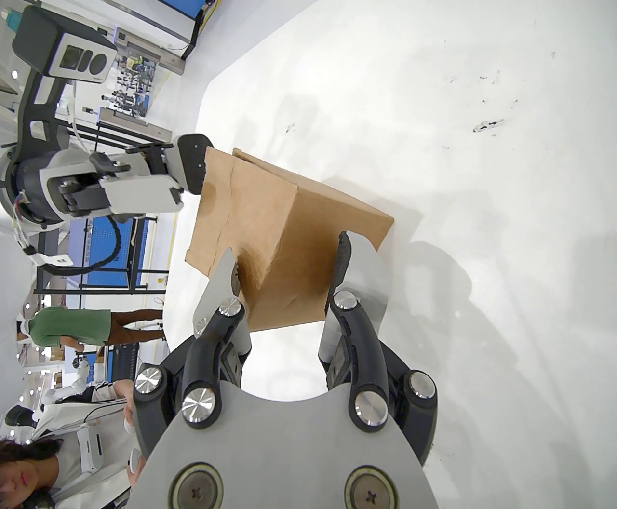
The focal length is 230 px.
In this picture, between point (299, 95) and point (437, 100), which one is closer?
point (437, 100)

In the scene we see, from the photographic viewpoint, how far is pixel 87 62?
161 millimetres

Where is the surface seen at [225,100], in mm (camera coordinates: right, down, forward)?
(-115, -270, 411)

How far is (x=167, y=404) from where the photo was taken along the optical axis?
2.64 inches

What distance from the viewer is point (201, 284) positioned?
0.429 m

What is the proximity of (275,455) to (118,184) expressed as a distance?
0.503 feet

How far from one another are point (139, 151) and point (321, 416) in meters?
0.238

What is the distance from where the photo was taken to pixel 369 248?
0.098 metres

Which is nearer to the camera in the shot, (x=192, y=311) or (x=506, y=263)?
(x=506, y=263)

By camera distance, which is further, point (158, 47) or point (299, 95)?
point (158, 47)

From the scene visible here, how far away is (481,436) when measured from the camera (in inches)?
3.82

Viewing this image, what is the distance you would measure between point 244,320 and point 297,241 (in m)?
0.040

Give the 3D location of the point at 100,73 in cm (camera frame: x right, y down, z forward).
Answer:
(-15.1, -14.4, 17.8)

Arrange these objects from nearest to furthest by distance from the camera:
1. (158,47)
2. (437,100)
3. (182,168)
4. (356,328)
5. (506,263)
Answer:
1. (356,328)
2. (506,263)
3. (437,100)
4. (182,168)
5. (158,47)

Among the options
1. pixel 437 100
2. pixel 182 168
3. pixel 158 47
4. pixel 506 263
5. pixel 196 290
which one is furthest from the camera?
pixel 158 47

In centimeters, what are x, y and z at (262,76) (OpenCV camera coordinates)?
(-3.5, -23.5, 30.4)

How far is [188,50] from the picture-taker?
10.333ft

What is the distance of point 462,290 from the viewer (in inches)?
4.37

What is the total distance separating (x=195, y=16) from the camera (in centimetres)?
292.0

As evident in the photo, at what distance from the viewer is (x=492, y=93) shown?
10.4 cm

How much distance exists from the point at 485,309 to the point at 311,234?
0.297 feet

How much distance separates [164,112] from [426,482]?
4.415m

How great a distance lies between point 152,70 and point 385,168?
466.6cm
